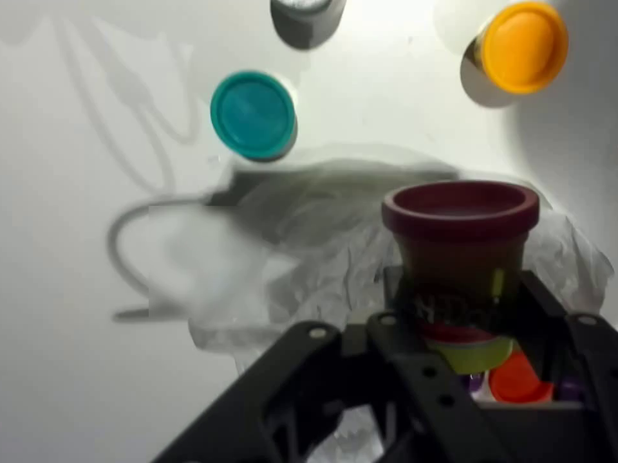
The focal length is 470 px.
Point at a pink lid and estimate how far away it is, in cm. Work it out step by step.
Location: (454, 219)
Edge pixels: (382, 211), (539, 211)
Size in the image = 539 - 382 = 157 px
Real size ≈ 4.8 cm
Depth = focal length * real size / size in the image = 470 * 4.8 / 157 = 14.4 cm
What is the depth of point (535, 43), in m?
0.283
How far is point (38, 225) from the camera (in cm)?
36.8
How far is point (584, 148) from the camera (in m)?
0.356
